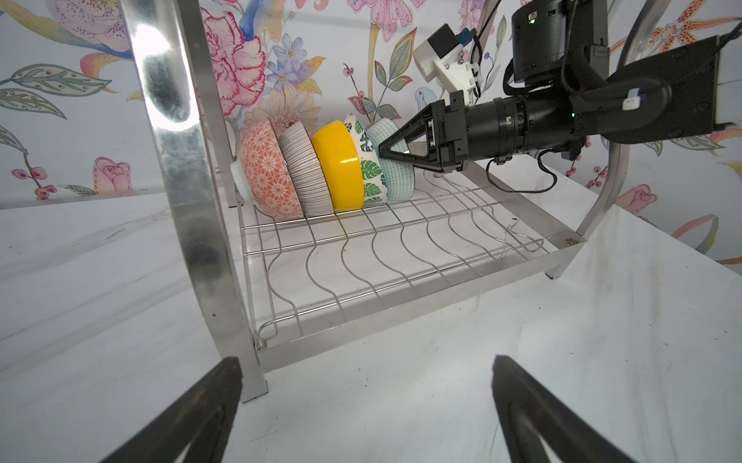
claw tip to the dish rack near (344,274) distance: 22 centimeters
the yellow bowl near (333,145) target offset from the jaw tips: left 4 centimeters, up 3 centimeters, forward 24 centimeters
the pink patterned bowl near (261,158) left or right of hand: left
